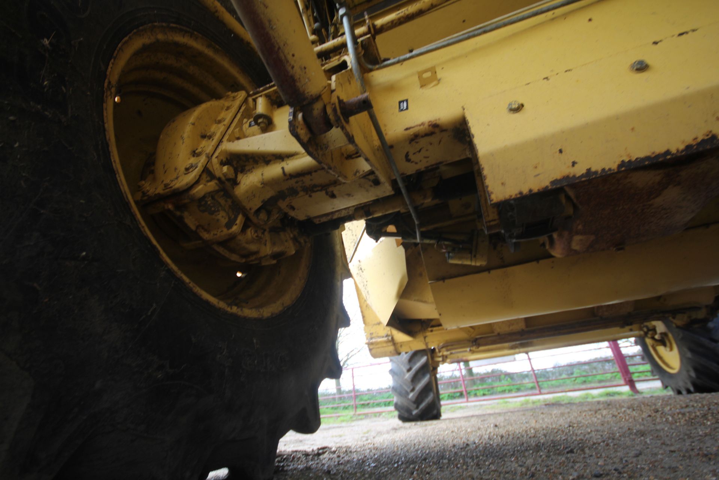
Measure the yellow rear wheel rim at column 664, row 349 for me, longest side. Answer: around 0.61 meters
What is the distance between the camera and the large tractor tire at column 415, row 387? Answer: around 4.63 meters
